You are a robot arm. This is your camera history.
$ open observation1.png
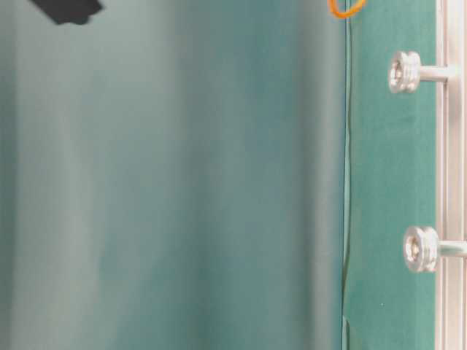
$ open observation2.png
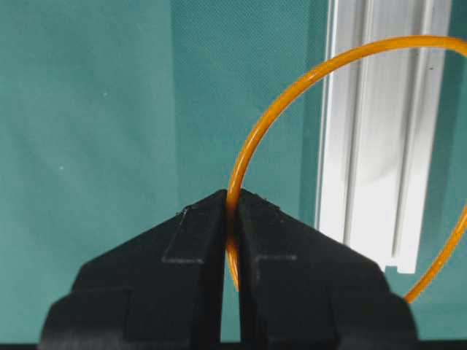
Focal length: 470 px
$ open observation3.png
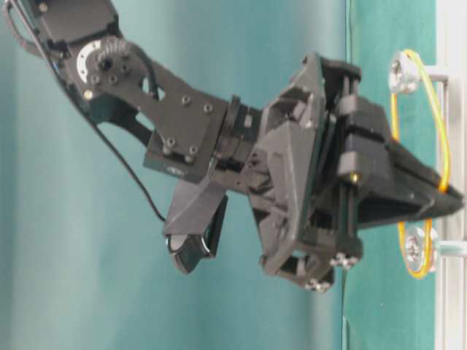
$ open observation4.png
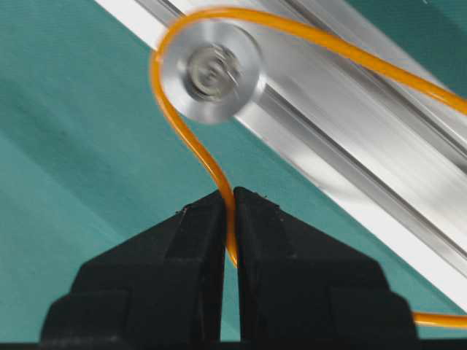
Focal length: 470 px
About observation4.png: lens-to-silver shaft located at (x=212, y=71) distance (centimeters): 15.1
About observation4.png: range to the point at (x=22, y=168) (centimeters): 24.5
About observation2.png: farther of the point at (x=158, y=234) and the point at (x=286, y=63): point at (x=286, y=63)
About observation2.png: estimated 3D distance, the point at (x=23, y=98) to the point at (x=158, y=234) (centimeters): 24.4
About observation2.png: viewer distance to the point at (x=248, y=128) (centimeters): 30.5
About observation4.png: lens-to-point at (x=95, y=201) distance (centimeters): 24.4
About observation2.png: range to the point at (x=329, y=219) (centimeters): 30.5
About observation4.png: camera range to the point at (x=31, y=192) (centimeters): 24.9
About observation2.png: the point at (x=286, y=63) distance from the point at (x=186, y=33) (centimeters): 6.2
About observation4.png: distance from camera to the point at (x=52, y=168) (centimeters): 24.3
